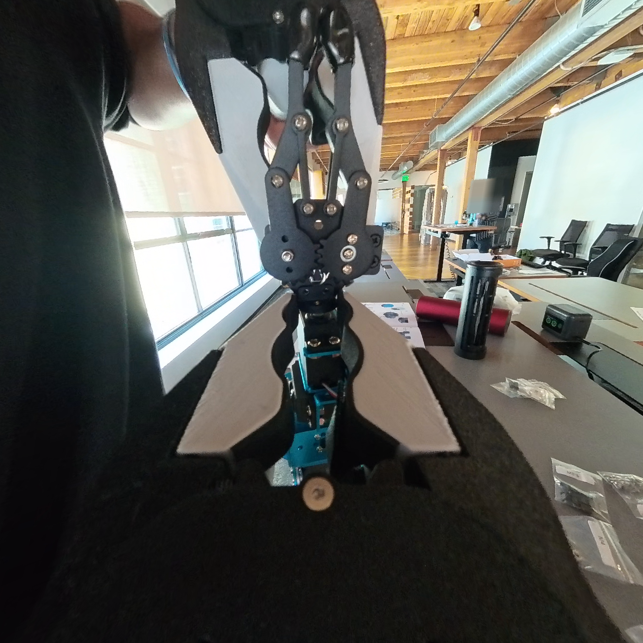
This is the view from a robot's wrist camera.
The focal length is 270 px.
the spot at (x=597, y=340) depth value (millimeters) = 566
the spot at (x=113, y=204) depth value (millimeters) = 231
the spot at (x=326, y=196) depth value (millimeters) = 120
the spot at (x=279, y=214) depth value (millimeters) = 115
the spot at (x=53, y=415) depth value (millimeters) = 176
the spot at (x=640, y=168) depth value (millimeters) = 3829
